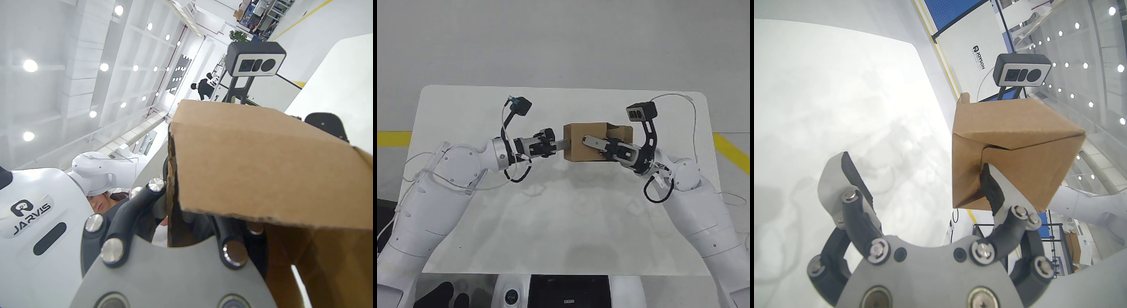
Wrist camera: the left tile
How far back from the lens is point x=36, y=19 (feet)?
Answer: The camera is 7.7 feet from point x=36, y=19.
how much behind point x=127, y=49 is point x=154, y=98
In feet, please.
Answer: Around 7.3 feet, I think.
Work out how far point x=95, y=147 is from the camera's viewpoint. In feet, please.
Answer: Roughly 16.5 feet from the viewpoint.
